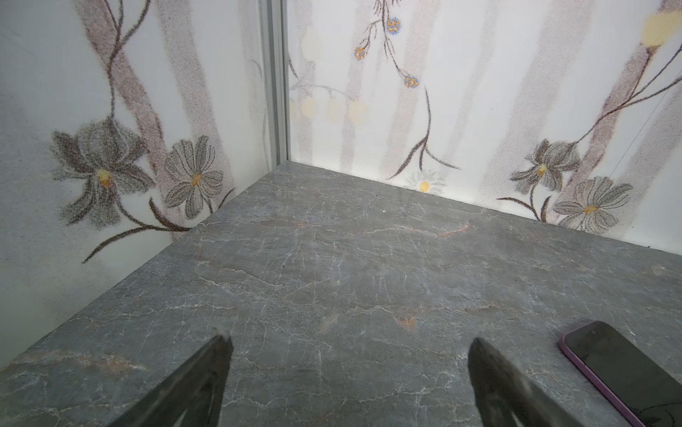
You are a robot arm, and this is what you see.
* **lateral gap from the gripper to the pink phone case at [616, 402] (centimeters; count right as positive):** 21.6
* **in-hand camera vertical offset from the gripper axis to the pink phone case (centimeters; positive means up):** -12.6
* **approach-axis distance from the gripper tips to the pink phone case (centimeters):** 4.1
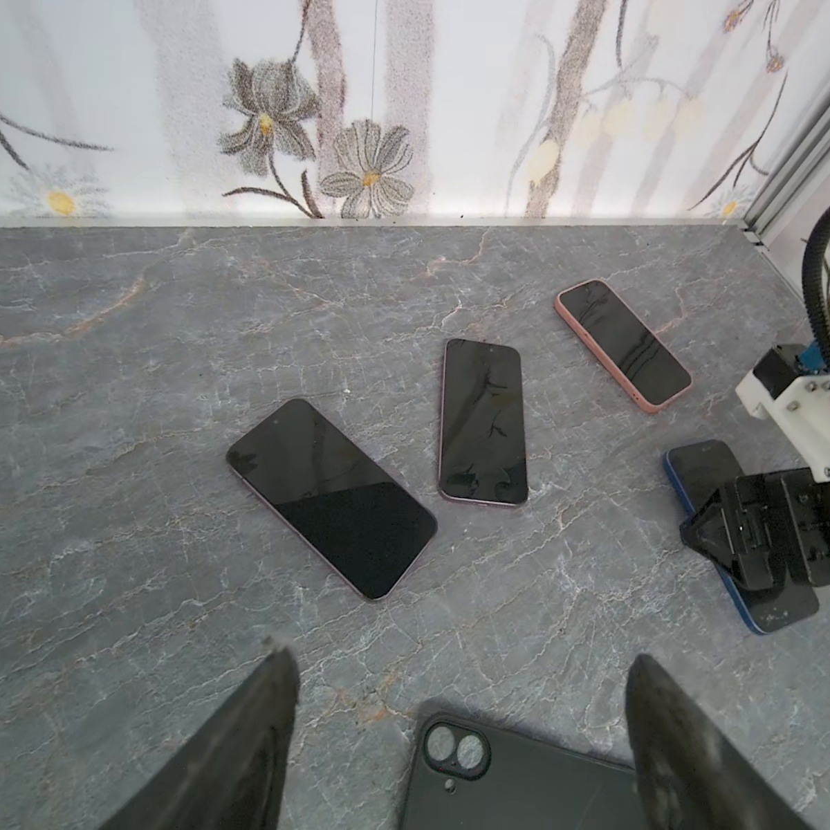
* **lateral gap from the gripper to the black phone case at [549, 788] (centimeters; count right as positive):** 5.5
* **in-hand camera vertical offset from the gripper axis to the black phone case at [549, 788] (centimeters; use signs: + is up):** -21.5
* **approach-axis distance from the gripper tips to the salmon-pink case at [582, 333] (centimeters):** 38.4
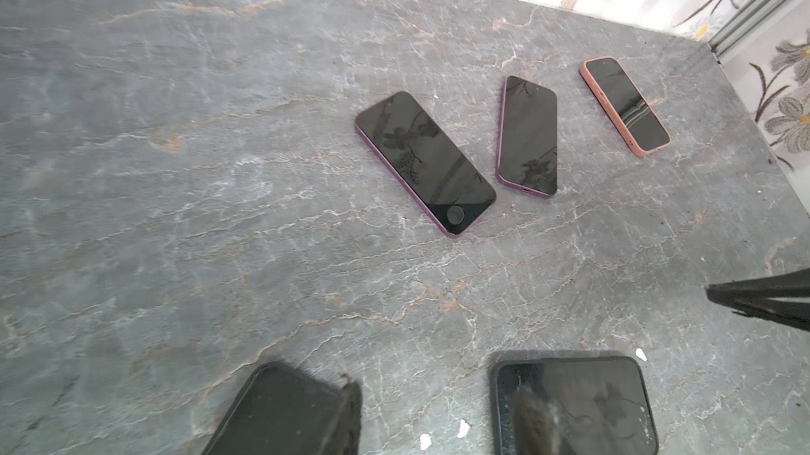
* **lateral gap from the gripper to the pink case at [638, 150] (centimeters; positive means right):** 26.6
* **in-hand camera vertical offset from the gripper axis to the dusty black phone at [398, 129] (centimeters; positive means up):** 2.9
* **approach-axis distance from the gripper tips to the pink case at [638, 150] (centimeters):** 33.5
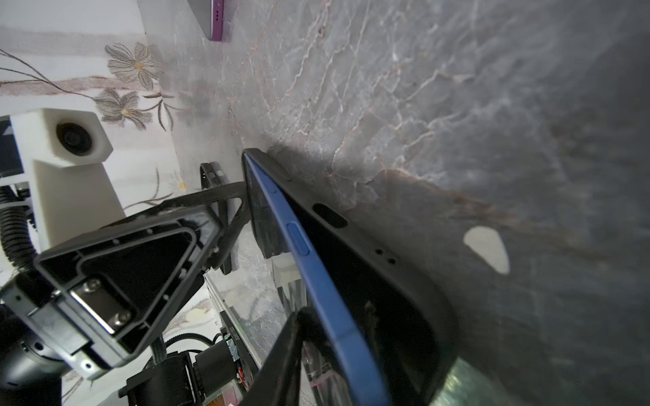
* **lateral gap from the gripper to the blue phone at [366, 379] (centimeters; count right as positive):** 0.8
